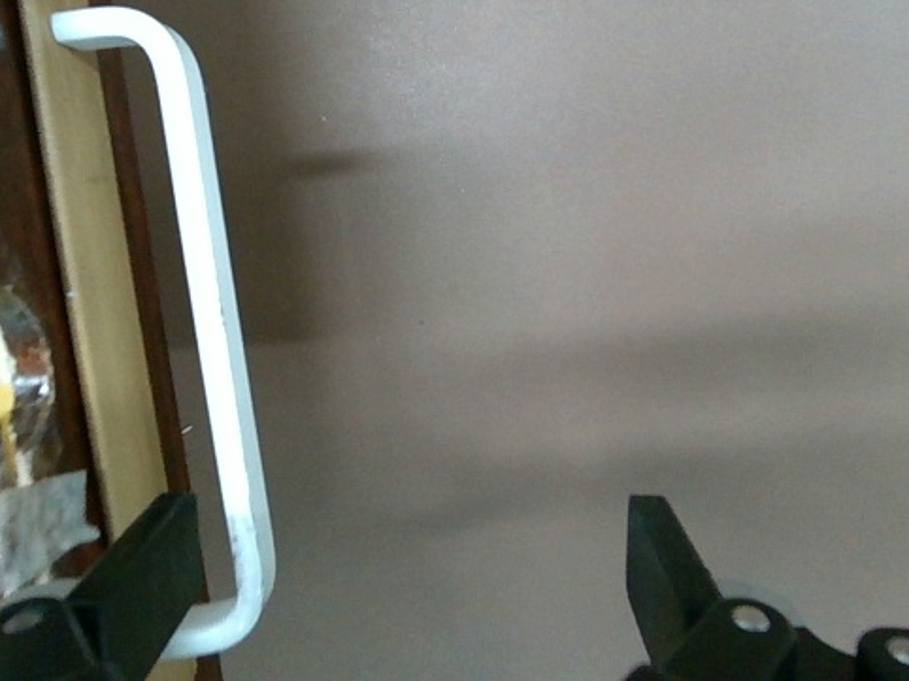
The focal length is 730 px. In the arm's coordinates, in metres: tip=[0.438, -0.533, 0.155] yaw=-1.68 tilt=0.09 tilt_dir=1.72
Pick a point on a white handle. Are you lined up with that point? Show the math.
White handle: pixel (214, 625)
Where the gripper would land: (469, 334)
Error right in the picture ≈ -0.055 m
Error up in the picture ≈ -0.038 m
Picture right, in the arm's axes = (cos(yaw), sin(yaw)) = (cos(-1.68), sin(-1.68)) = (-0.109, -0.994)
Picture up, in the arm's axes = (-sin(yaw), cos(yaw)) = (0.994, -0.109)
Move = error right × picture right + error up × picture up = -0.055 × (-0.109, -0.994) + (-0.038) × (0.994, -0.109) = (-0.032, 0.059) m
Target = tip + move = (0.438, -0.533) + (-0.032, 0.059) = (0.406, -0.474) m
Length of the move = √((-0.032)² + 0.059²) = 0.067 m
Lined up (within 0.02 m)? 0.067 ≥ 0.02, so no
